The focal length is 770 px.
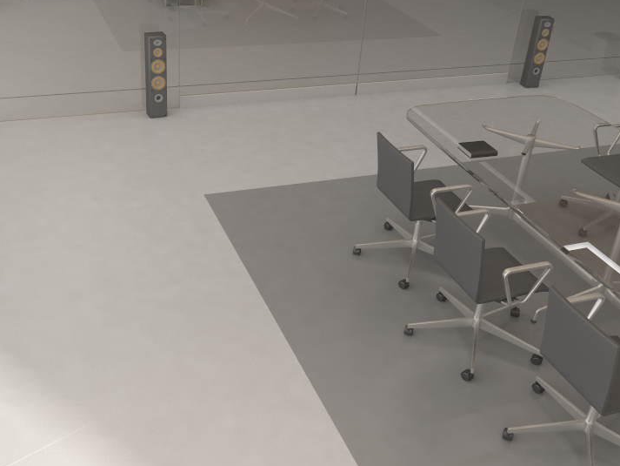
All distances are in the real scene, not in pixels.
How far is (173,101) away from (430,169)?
7.60 ft

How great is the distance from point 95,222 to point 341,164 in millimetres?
1997

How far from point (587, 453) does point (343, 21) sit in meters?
4.53

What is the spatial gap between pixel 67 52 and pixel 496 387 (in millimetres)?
4239

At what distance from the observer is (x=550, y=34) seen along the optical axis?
7623 millimetres

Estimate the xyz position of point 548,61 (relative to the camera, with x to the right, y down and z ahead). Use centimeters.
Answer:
(247, -178, 804)

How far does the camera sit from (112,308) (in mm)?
4240

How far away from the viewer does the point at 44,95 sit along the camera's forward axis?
6.22 meters

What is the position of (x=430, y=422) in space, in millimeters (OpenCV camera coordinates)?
(570, 900, 3698)

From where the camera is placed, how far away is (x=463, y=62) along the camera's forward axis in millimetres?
7617

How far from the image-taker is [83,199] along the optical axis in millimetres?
5240

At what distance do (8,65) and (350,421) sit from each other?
13.5 feet

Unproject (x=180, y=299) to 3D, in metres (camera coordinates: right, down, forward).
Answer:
(-0.74, 0.37, 4.37)

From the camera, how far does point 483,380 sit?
3.99 metres

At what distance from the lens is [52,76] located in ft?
20.2

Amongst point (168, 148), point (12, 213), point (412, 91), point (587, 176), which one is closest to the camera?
point (587, 176)

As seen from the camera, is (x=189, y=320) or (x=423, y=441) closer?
(x=423, y=441)

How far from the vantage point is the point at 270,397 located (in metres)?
3.76

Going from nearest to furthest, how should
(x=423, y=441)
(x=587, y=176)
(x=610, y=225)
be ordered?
(x=423, y=441), (x=610, y=225), (x=587, y=176)

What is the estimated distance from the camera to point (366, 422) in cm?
367

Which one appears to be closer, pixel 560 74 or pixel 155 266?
pixel 155 266

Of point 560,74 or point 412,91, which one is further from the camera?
point 560,74

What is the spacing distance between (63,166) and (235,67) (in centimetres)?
186
